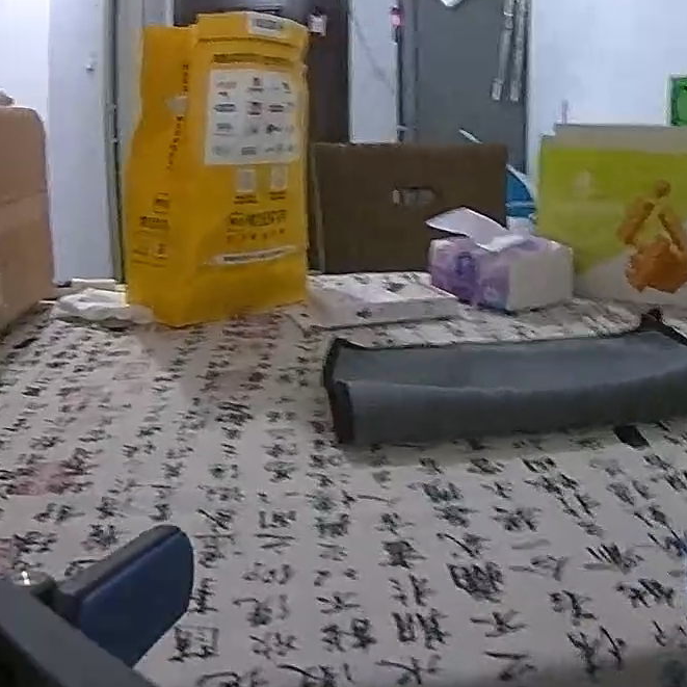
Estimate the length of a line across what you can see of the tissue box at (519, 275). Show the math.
Real size ≈ 15.9 cm
Edges: (434, 242), (570, 295)
Size in pixels = √((570 − 434)² + (295 − 242)²) = 146 px
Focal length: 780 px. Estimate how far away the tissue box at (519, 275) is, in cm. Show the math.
Depth = focal length × real size / size in pixels = 780 × 15.9 / 146 = 84.9 cm
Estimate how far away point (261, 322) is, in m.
0.741
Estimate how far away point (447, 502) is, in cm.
38.2
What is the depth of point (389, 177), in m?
1.517
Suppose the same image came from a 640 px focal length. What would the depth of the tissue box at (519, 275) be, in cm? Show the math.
Depth = focal length × real size / size in pixels = 640 × 15.9 / 146 = 69.7 cm
